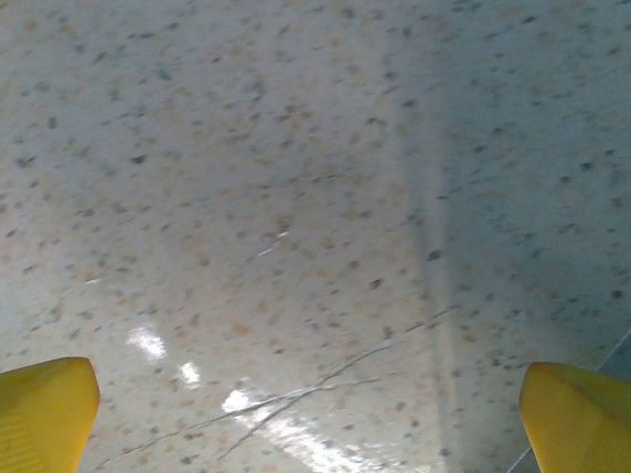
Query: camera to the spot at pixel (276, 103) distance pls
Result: 0.123 m
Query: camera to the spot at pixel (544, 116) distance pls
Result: 0.122 m
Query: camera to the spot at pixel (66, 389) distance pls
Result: 0.083 m
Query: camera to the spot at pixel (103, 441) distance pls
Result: 0.137 m
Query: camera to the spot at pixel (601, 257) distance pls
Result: 0.126 m
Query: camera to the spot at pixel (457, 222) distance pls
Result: 0.126 m
